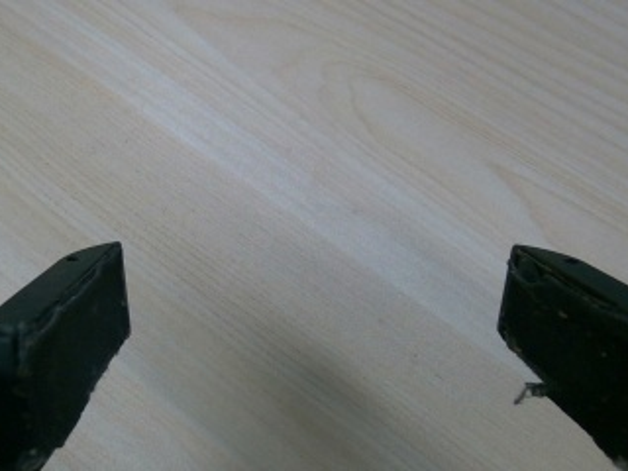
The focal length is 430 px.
> distance from camera to the spot at pixel x=342, y=267 in cm? Tell me briefly.
About 16.0 centimeters.
> In terms of distance from the camera, by what margin does the spot at pixel x=134, y=432 exceed the spot at pixel x=36, y=287 in cm? Tell me briefly.
Approximately 6.3 centimeters.
> which of the spot at pixel x=454, y=334 and the spot at pixel x=354, y=110 does the camera see from farther away
Tell me briefly.
Looks like the spot at pixel x=354, y=110.
> Tell me the distance between the camera and the spot at pixel x=307, y=167. Measure in cm. Tell me briefly.
17.2 centimeters, roughly.
